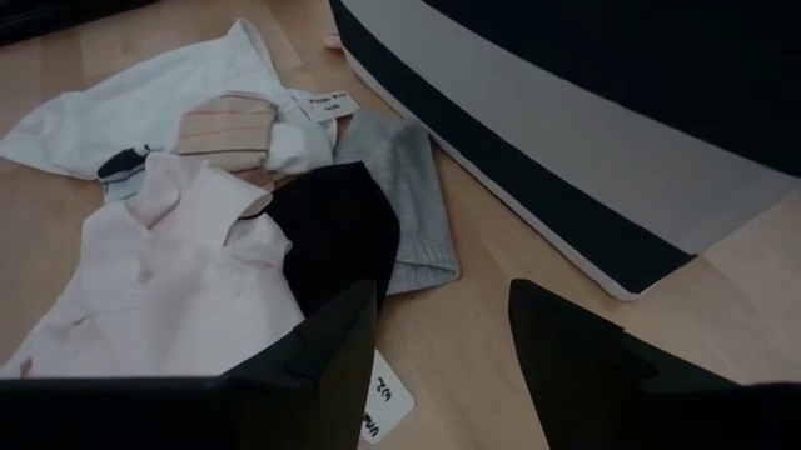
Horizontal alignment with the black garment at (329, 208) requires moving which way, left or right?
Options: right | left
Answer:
left
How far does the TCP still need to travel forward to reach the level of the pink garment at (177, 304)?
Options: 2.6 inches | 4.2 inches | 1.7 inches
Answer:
4.2 inches
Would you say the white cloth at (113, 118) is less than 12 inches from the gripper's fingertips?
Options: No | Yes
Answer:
No
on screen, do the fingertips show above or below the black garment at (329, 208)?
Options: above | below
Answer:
below
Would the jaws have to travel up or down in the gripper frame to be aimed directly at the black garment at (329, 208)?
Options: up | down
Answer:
down
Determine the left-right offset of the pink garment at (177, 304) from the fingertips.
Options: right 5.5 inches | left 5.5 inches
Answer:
left 5.5 inches
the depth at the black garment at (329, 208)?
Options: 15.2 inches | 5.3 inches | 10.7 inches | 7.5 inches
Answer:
10.7 inches
